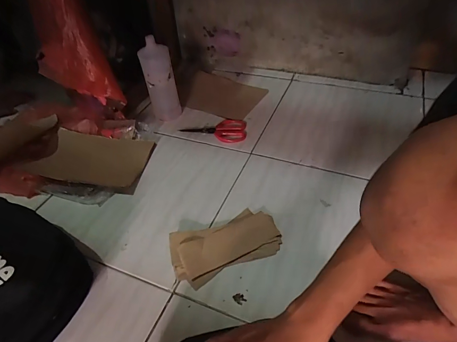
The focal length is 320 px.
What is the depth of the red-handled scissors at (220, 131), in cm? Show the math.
Edge pixels: (179, 131), (246, 131)
True size across the line of sight ≈ 18.7 cm
Size in pixels = 246 - 179 = 67 px
Depth = focal length × true size / size in pixels = 320 × 18.7 / 67 = 89.3 cm
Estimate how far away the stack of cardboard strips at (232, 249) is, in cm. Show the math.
Edge pixels: (172, 266), (279, 231)
True size across the line of sight ≈ 22.0 cm
Size in pixels = √((279 - 172)² + (266 - 231)²) = 113 px
Depth = focal length × true size / size in pixels = 320 × 22.0 / 113 = 62.3 cm
